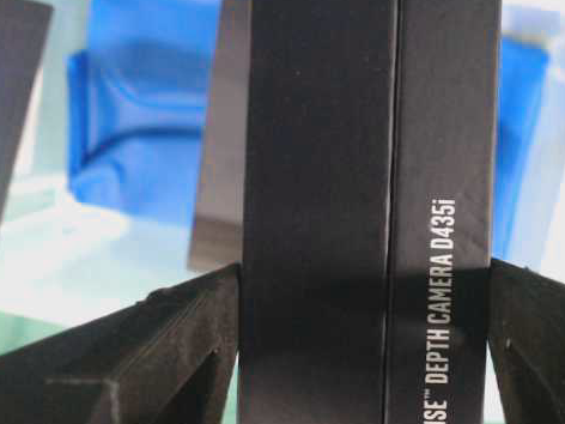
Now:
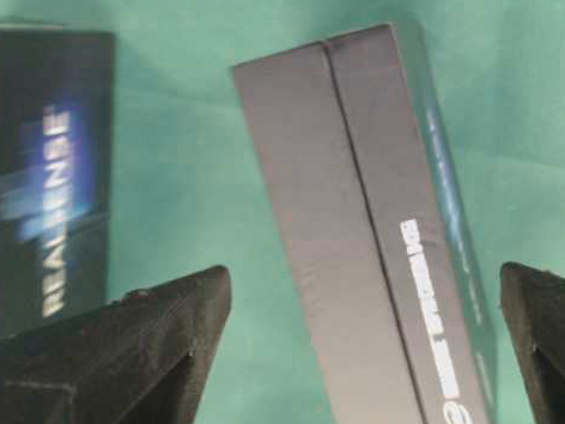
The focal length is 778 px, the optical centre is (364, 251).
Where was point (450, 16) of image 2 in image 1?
hidden
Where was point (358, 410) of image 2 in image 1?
out of view
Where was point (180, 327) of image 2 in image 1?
on the gripper
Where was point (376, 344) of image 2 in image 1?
out of view
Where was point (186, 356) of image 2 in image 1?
on the gripper
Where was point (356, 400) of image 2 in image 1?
out of view
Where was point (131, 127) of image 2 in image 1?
hidden
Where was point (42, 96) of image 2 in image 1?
out of view
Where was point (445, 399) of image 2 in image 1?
out of view
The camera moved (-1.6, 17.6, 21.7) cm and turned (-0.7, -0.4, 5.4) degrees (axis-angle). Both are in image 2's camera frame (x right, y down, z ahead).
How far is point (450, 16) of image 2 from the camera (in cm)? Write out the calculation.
Same point in image 1: hidden, so can't triangulate
Estimated depth ≈ 30.6 cm
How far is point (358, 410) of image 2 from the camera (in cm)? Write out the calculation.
Same point in image 1: out of view, so can't triangulate
Estimated depth ≈ 26.1 cm
